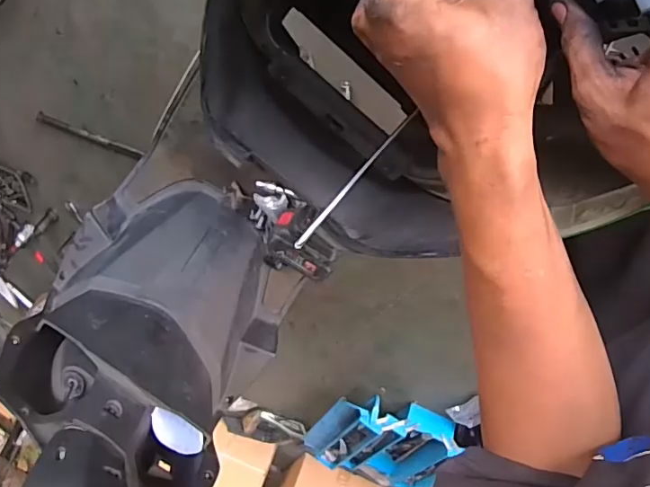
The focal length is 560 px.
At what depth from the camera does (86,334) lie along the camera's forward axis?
786mm

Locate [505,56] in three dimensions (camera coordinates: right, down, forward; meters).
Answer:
(0.077, -0.083, 0.226)

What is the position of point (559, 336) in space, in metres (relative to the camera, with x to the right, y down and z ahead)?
(0.123, 0.051, 0.276)

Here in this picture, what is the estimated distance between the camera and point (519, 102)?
0.777 ft

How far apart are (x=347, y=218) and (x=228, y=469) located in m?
1.938

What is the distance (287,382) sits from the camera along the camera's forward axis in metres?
2.103

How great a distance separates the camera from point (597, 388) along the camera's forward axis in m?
0.289

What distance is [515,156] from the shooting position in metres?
0.246

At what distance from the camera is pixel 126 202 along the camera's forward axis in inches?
41.73

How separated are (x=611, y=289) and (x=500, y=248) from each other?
0.937 ft

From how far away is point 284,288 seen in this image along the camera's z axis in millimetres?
1117

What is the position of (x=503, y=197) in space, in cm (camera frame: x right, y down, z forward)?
(8.4, -2.2, 25.1)

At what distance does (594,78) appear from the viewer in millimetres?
240

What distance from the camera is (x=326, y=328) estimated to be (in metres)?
1.841

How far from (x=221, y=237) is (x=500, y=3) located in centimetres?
83.2
